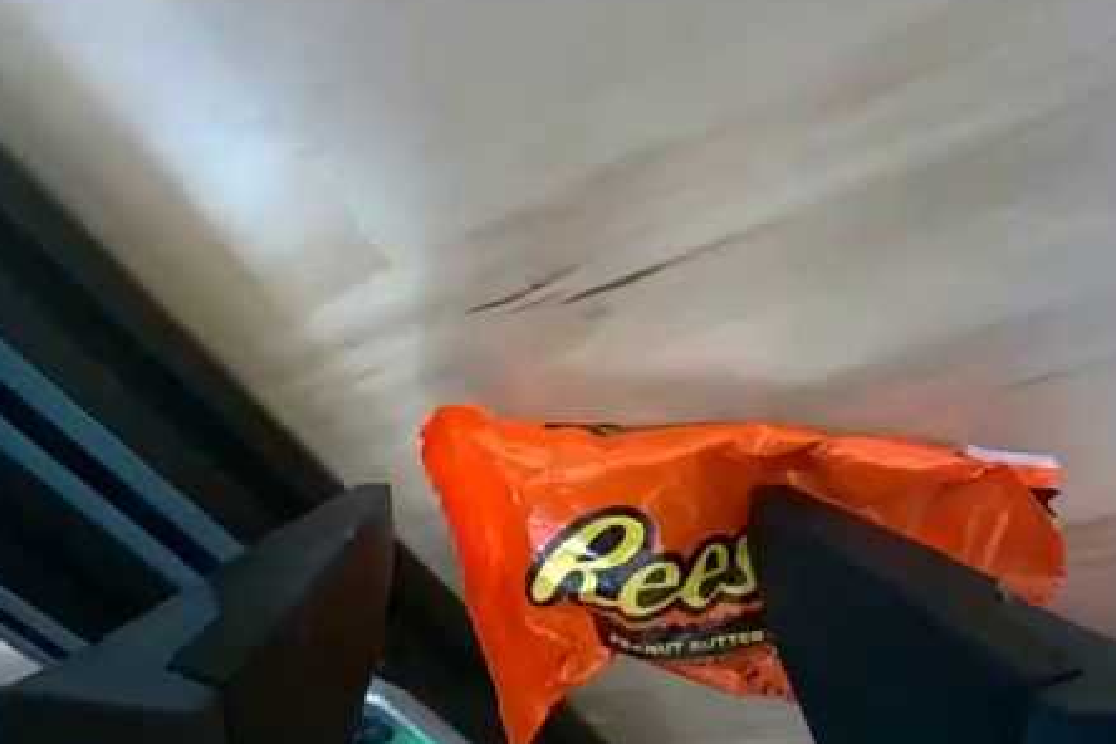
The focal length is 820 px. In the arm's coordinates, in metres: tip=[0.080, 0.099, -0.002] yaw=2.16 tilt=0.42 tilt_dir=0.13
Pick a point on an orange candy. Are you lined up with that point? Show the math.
Orange candy: pixel (710, 581)
Spot straight below the gripper: (586, 523)
Offset right in the image ~ 0.016 m
Offset up in the image ~ -0.003 m
Image right, in the arm's axes = (cos(yaw), sin(yaw)) = (cos(2.16), sin(2.16)) = (-0.556, 0.831)
Image up, in the arm's axes = (-sin(yaw), cos(yaw)) = (-0.831, -0.556)
Move = offset right * image right + offset up * image up = 0.016 * (-0.556, 0.831) + (-0.003) * (-0.831, -0.556) = (-0.006, 0.015) m
New position = tip + move = (0.080, 0.099) + (-0.006, 0.015) = (0.074, 0.114) m
Length of the move = sqrt((-0.006)**2 + 0.015**2) = 0.016 m
Lined up (within 0.02 m)? 0.016 < 0.02, so yes
